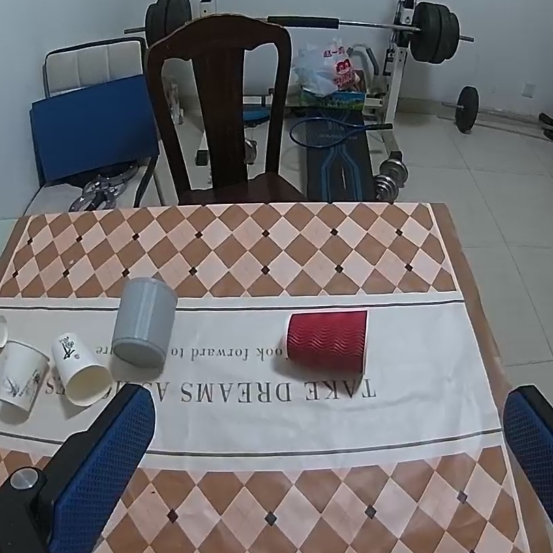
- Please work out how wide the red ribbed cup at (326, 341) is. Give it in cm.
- 9.4cm
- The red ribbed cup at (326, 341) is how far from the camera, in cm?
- 47.5cm
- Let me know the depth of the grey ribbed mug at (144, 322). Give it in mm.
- 464mm
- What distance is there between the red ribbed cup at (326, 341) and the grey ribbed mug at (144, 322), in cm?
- 21.7cm
